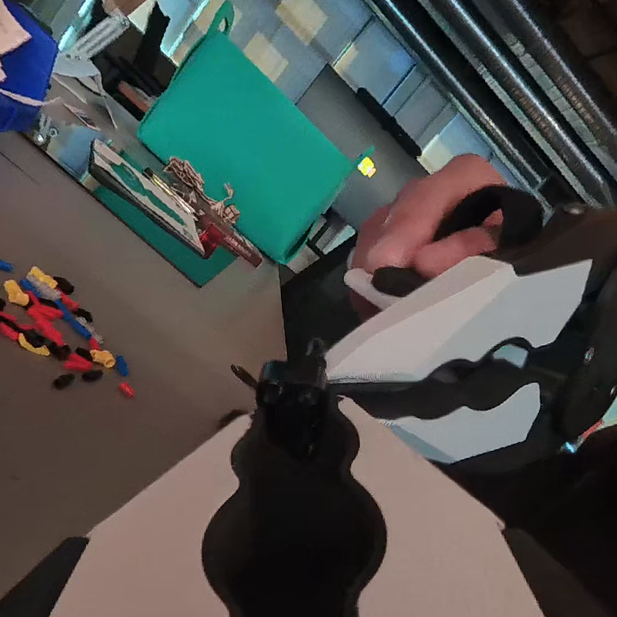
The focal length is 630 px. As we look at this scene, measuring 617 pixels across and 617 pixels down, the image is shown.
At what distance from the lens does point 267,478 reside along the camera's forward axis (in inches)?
12.91

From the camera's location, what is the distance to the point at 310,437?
141mm

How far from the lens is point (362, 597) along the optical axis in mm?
76

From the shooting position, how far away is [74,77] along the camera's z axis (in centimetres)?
133.3

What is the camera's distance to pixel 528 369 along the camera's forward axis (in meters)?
0.21

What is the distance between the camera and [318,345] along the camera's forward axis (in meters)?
0.15

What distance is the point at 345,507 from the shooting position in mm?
324
